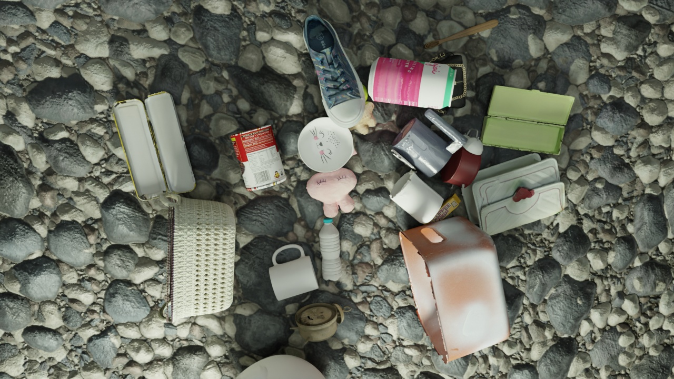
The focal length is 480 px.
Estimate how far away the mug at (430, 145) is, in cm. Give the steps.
Edge pixels: (446, 121), (409, 166)
Physical span ≈ 12.2 cm
Span in the image = sqrt((446 - 409)^2 + (166 - 121)^2) = 58 px
Depth = focal length * physical span / span in the image = 480 * 12.2 / 58 = 101.0 cm
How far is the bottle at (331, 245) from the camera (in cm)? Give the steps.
Edge pixels: (328, 217), (332, 281)
Physical span ≈ 13.9 cm
Span in the image = sqrt((332 - 328)^2 + (281 - 217)^2) = 64 px
Depth = focal length * physical span / span in the image = 480 * 13.9 / 64 = 104.2 cm
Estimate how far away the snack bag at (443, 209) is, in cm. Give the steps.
Edge pixels: (430, 222), (458, 196)
Physical span ≈ 8.6 cm
Span in the image = sqrt((458 - 430)^2 + (222 - 196)^2) = 38 px
Depth = focal length * physical span / span in the image = 480 * 8.6 / 38 = 108.6 cm
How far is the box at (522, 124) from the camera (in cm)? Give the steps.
Edge pixels: (487, 111), (567, 122)
Physical span ≈ 17.8 cm
Span in the image = sqrt((567 - 487)^2 + (122 - 111)^2) = 81 px
Depth = focal length * physical span / span in the image = 480 * 17.8 / 81 = 105.5 cm
